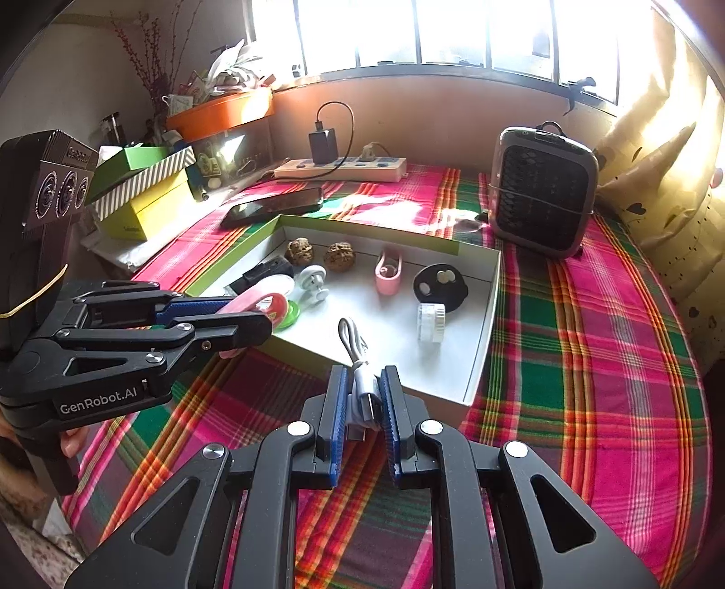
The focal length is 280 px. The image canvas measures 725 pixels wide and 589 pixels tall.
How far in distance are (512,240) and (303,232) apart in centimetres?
23.6

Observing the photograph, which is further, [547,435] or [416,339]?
[416,339]

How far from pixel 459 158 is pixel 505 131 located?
303mm

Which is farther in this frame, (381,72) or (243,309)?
(381,72)

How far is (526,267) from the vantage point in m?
0.251

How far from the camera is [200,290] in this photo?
22.7 centimetres

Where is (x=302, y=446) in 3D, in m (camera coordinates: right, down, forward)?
(-0.017, 0.042, 0.073)

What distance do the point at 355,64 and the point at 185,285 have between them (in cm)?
56.2

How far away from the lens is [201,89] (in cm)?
39.7

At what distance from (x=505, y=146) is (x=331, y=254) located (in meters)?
0.209

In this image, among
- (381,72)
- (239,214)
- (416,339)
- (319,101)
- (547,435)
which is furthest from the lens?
(319,101)

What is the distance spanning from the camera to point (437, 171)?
1.550 ft

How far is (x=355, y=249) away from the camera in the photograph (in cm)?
28.4

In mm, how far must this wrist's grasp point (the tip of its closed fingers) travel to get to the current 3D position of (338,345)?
77

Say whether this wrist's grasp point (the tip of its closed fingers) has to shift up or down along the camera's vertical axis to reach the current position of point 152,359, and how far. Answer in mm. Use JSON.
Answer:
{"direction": "up", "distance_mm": 17}

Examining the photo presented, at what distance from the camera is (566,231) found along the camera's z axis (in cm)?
22.2

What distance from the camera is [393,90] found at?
0.450 metres

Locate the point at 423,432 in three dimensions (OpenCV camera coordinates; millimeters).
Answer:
(19, 38, 75)

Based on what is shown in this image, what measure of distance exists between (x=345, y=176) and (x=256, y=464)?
1.567 feet

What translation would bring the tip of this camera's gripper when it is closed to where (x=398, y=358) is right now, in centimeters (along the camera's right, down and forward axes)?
(2.6, 0.1, 6.2)

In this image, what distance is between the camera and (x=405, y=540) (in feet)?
0.350

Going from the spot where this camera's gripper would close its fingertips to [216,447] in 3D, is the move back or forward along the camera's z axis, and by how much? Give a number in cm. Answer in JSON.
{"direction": "back", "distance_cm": 6.4}

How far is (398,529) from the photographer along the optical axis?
0.112 metres

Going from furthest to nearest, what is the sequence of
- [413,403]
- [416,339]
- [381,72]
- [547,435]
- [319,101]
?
1. [319,101]
2. [381,72]
3. [416,339]
4. [547,435]
5. [413,403]

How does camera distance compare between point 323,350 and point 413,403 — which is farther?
point 323,350

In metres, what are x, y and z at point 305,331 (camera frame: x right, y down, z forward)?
(-0.043, 0.022, 0.217)

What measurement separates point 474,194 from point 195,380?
43.7 cm
